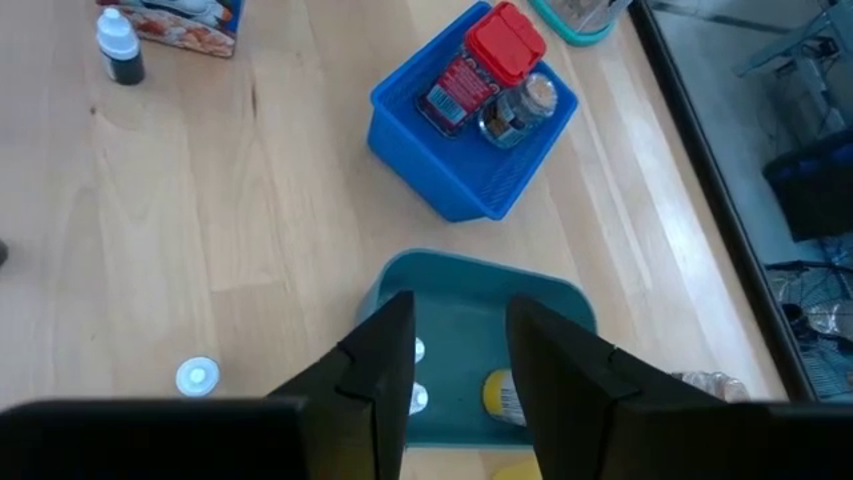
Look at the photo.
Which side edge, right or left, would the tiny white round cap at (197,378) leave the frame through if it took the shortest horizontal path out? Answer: left
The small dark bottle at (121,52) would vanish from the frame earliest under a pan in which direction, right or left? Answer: right
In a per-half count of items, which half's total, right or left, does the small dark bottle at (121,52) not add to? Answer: right
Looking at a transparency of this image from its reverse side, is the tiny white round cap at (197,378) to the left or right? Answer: right
